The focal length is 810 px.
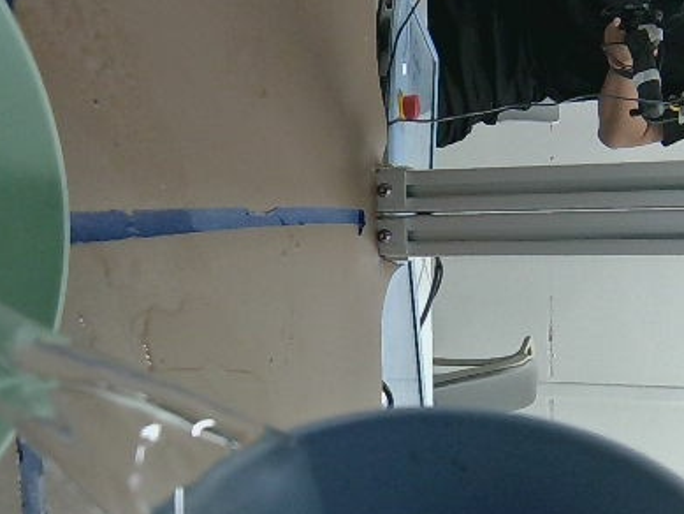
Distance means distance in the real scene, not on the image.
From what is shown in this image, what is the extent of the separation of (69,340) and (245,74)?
0.18 metres

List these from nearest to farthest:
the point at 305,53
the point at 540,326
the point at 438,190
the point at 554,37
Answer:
the point at 305,53
the point at 438,190
the point at 554,37
the point at 540,326

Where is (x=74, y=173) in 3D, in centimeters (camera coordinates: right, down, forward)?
(-8.6, -2.7, 26.6)

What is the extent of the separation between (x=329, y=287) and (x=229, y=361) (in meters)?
0.14

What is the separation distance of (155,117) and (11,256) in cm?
14.0

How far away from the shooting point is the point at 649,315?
94.36 inches

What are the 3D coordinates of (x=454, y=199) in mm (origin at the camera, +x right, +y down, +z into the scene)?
(79, -40, 574)

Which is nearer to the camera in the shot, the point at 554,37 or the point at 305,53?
the point at 305,53

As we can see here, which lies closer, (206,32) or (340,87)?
(206,32)

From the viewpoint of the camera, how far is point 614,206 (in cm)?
54.1

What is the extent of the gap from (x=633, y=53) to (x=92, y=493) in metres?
1.26

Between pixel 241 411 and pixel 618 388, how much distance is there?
7.426 feet

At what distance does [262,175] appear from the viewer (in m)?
0.41

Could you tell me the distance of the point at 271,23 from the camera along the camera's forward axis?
427 millimetres

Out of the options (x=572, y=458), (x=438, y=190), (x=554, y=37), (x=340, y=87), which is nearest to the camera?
(x=572, y=458)

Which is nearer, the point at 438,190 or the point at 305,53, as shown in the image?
the point at 305,53

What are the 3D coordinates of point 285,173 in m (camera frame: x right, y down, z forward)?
(-0.030, -0.045, 0.442)

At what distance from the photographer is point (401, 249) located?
589 mm

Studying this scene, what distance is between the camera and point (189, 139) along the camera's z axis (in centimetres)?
34.0

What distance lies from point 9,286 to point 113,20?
0.14 meters

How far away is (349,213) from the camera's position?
1.782ft

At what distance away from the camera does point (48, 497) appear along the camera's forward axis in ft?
0.81

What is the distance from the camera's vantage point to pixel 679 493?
5.30 inches
